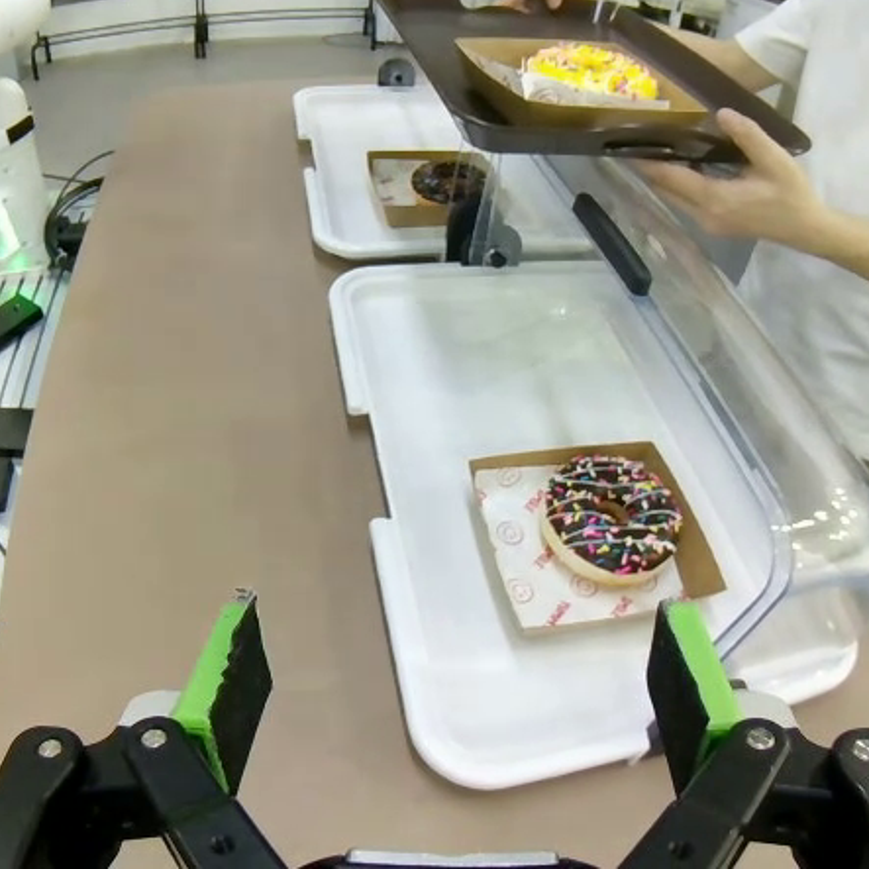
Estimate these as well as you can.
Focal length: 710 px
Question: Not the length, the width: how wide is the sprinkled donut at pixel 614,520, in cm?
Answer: 9.2

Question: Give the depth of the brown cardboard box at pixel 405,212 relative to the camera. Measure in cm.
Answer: 71.8

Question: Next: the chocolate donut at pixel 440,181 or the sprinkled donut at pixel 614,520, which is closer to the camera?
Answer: sprinkled donut

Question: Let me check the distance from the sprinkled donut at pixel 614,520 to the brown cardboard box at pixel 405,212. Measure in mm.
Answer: 417

